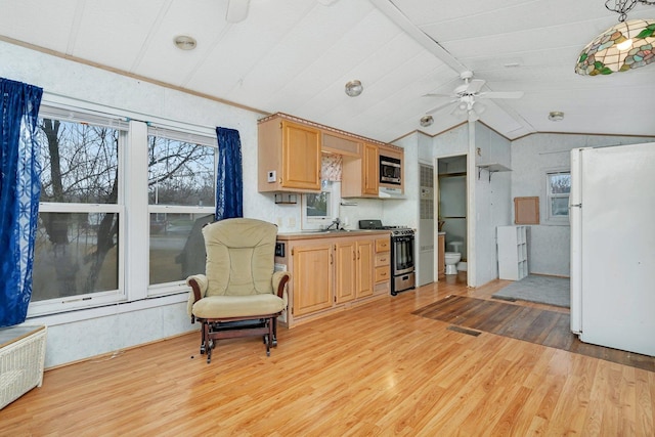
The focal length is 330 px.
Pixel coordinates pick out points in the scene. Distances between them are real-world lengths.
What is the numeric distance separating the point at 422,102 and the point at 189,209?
10.8 ft

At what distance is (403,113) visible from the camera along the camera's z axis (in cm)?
459

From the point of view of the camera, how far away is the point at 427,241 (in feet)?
18.1

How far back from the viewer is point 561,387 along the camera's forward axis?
2.19 meters

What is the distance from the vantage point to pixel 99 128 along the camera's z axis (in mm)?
2777

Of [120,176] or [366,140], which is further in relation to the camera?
[366,140]

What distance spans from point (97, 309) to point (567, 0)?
13.8 feet

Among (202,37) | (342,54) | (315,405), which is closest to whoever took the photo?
(315,405)

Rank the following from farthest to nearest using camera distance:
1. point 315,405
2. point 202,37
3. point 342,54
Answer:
point 342,54, point 202,37, point 315,405

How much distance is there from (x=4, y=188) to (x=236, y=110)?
209cm

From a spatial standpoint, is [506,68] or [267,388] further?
[506,68]

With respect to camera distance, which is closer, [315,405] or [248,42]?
[315,405]

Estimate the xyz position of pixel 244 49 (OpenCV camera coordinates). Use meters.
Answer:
(-0.71, -1.43, 2.75)

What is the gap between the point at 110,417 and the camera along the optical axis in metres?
1.88

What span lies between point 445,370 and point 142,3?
10.9 ft

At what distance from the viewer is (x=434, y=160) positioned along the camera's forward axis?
5750 mm

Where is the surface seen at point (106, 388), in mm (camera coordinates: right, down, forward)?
(-1492, 1150, 2199)

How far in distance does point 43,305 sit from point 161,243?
97 cm

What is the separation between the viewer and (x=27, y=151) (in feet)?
7.59

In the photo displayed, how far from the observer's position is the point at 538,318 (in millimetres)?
3645

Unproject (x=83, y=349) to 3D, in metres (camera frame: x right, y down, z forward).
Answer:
(-1.96, 1.05, 2.61)

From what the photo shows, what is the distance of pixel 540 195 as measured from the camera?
6289 millimetres

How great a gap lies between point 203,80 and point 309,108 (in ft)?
4.10
